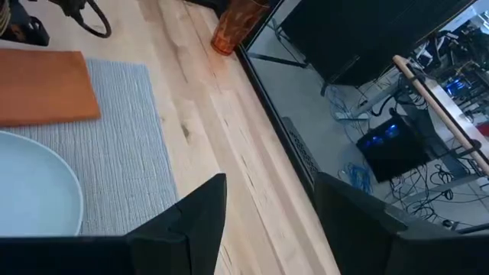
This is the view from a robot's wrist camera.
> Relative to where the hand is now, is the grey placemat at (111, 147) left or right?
left
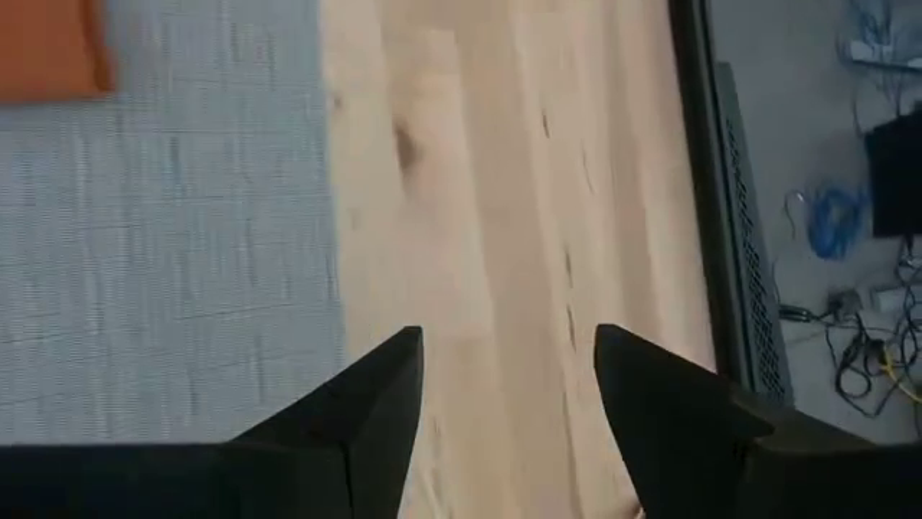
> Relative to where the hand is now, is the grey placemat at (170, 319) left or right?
left
